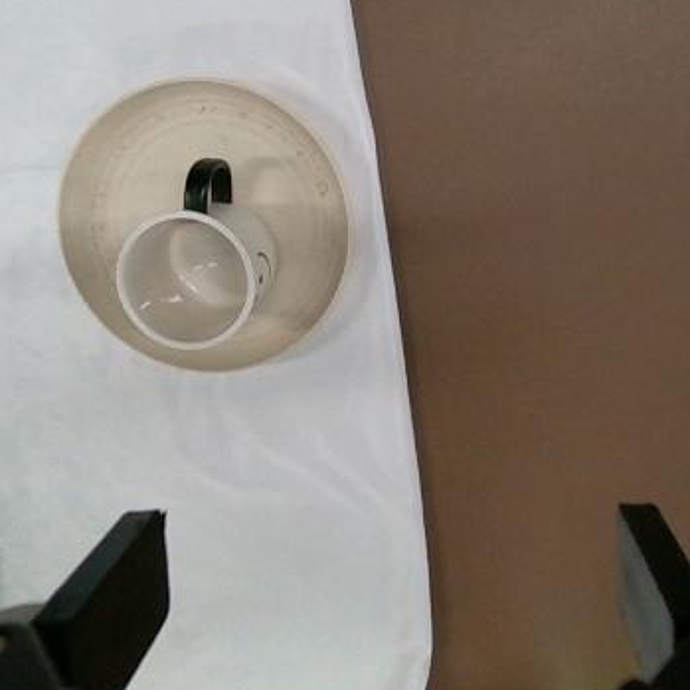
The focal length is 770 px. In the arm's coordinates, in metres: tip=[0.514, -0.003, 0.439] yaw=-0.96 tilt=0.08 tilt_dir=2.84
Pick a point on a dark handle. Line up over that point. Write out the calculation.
Dark handle: at (208, 180)
Spot straight below the gripper: (458, 227)
Offset right in the picture ~ -0.170 m
Offset up in the picture ~ 0.043 m
Picture right, in the arm's axes = (cos(yaw), sin(yaw)) = (cos(-0.96), sin(-0.96)) = (0.574, -0.819)
Picture up, in the arm's axes = (-sin(yaw), cos(yaw)) = (0.819, 0.574)
Move = offset right * picture right + offset up * picture up = -0.170 * (0.574, -0.819) + 0.043 * (0.819, 0.574) = (-0.062, 0.164) m
New position = tip + move = (0.514, -0.003) + (-0.062, 0.164) = (0.452, 0.161) m
Distance to move = sqrt((-0.062)**2 + 0.164**2) = 0.175 m
Lined up already (within 0.02 m)? 0.175 >= 0.02, so no
